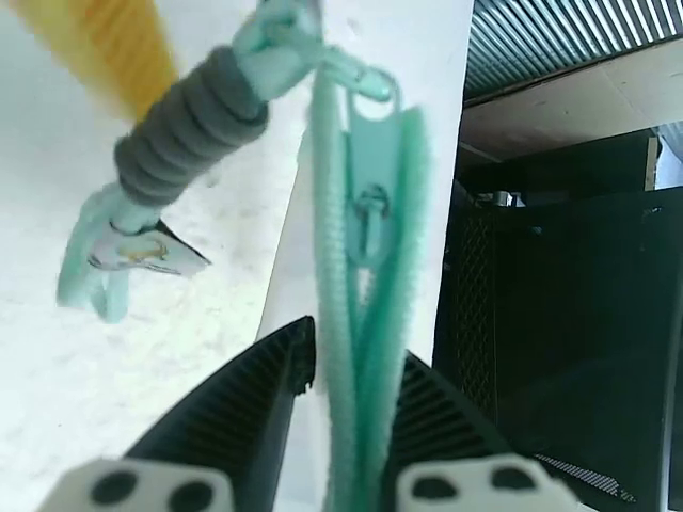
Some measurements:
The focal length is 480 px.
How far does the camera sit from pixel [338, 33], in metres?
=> 0.432 m from the camera.
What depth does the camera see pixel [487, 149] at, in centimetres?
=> The depth is 134.5 cm.
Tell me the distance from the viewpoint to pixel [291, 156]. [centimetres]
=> Depth: 40.2 cm.
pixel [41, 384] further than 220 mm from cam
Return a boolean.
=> True
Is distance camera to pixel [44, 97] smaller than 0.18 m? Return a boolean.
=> False
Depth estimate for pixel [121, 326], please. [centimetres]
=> The depth is 31.0 cm.
